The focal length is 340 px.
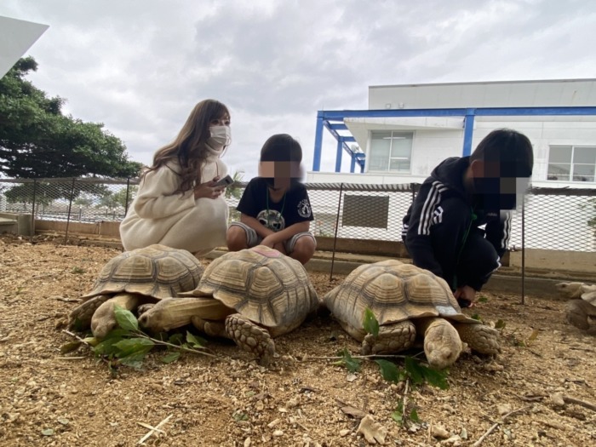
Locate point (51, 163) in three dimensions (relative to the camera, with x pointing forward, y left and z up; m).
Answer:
(15.11, 10.88, 2.63)

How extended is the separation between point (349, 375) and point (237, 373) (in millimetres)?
428

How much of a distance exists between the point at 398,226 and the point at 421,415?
11.2 ft

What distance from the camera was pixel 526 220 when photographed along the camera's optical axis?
11.4ft

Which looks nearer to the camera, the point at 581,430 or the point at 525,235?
the point at 581,430

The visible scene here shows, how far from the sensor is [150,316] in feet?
4.47

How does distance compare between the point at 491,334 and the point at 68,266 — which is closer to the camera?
the point at 491,334

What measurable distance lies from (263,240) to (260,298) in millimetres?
878

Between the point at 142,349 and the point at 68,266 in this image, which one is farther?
the point at 68,266

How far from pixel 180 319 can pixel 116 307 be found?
0.26 meters

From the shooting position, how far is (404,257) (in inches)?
152

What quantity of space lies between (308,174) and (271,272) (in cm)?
1306

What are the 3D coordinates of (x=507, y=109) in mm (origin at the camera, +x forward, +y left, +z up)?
(12523, -7644, 4172)

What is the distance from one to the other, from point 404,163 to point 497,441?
1496 centimetres

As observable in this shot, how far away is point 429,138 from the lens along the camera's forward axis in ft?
47.5

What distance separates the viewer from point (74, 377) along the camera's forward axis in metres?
1.22

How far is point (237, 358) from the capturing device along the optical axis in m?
1.40

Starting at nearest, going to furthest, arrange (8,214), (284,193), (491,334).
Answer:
(491,334), (284,193), (8,214)

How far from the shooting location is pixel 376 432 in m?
0.98

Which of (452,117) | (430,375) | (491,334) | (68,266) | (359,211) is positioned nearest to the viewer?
(430,375)

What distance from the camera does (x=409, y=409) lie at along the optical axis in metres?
1.10

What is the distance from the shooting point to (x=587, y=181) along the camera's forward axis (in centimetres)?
1270

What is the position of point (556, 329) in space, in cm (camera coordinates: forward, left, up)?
(214, -162, -66)
